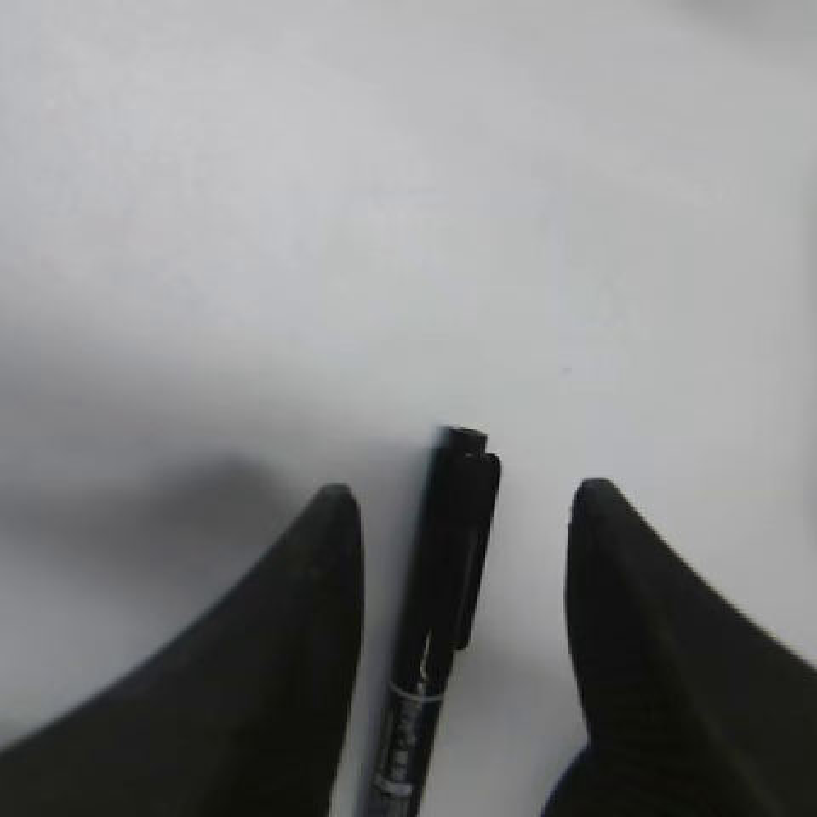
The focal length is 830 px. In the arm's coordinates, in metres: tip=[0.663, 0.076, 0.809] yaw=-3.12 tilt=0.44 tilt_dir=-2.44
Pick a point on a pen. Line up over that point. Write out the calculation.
Pen: at (439, 615)
Where the gripper would land: (396, 483)
Error right in the picture: about 0.005 m
Error up in the picture: about -0.023 m
Picture right, in the arm's axes = (cos(yaw), sin(yaw)) = (cos(-3.12), sin(-3.12)) = (-1.000, -0.022)
Picture up, in the arm's axes = (-sin(yaw), cos(yaw)) = (0.022, -1.000)
Move = error right * picture right + error up * picture up = 0.005 * (-1.000, -0.022) + (-0.023) * (0.022, -1.000) = (-0.006, 0.023) m
Target = tip + move = (0.663, 0.076) + (-0.006, 0.023) = (0.657, 0.099) m
Length of the move = sqrt((-0.006)^2 + 0.023^2) = 0.024 m
Lined up already (within 0.02 m)? 0.024 >= 0.02, so no
